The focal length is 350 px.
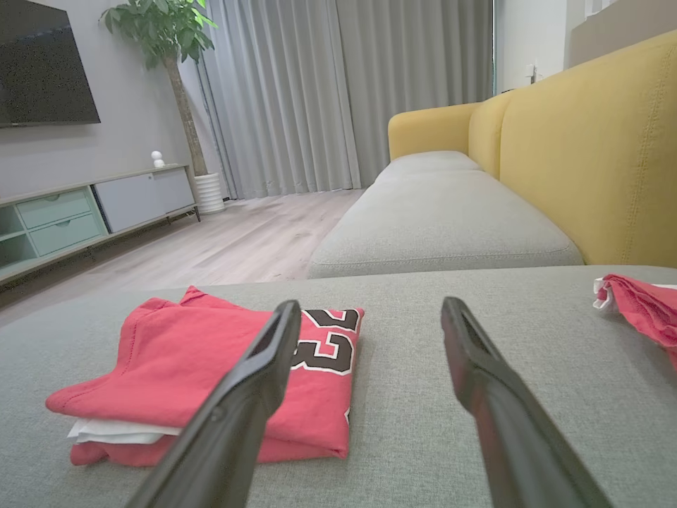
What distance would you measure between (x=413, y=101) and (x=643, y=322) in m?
3.67

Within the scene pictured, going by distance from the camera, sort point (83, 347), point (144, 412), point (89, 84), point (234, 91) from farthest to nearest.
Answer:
point (234, 91), point (89, 84), point (83, 347), point (144, 412)

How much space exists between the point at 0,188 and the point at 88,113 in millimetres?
800

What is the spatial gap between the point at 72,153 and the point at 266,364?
311.4 centimetres

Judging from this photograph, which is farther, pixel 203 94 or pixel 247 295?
pixel 203 94

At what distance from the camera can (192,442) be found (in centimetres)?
6.2

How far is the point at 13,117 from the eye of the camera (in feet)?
6.91

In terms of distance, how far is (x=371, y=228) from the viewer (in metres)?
0.79

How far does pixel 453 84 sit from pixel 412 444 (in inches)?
148.98

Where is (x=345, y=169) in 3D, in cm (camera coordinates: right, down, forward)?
(7.7, -91.2, 386.5)

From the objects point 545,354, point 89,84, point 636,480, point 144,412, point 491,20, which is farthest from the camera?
point 491,20

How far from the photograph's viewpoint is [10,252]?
1860 millimetres

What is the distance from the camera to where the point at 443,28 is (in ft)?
10.71

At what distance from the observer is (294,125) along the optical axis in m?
3.87

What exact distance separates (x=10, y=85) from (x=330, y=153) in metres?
2.51

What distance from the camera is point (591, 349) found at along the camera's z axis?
0.27m

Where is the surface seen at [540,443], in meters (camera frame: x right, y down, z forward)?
(0.036, 0.034, 0.056)

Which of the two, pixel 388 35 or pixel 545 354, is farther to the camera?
pixel 388 35

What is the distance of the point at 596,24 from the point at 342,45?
272.7 cm

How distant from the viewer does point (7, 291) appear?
201.8 centimetres

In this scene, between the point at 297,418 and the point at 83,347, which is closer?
the point at 297,418

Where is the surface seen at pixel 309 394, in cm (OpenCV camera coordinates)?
(-2.0, 9.5, 23.0)

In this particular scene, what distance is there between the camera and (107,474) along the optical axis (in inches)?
9.29
